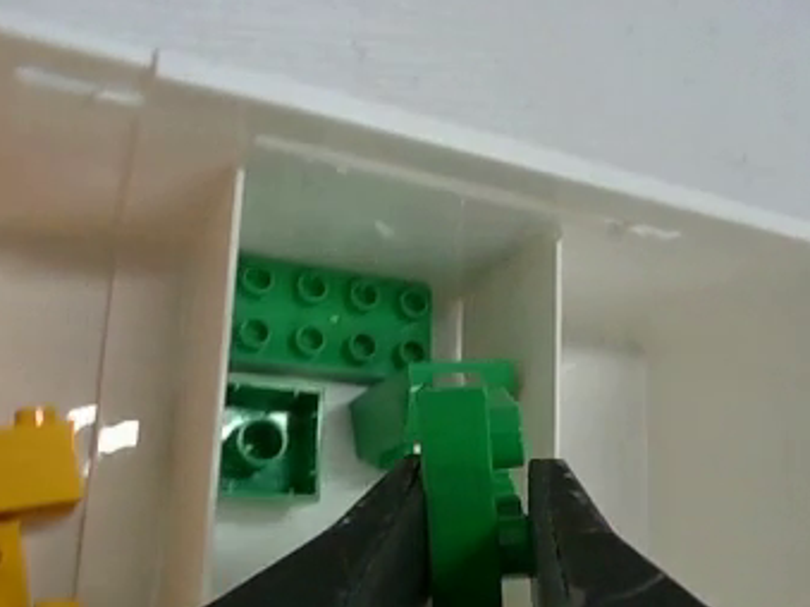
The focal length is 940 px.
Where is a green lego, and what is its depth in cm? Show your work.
Location: (302, 316)
Endpoints: (327, 376), (338, 272)
Span in pixels = sqrt((338 - 327)**2 + (376 - 272)**2) = 105 px
Physical span ~ 3.3 cm
Distance from the camera = focal length * physical span / span in pixels = 940 * 3.3 / 105 = 29.5 cm
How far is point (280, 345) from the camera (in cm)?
26.8
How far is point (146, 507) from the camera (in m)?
0.253
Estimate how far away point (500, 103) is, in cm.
34.4
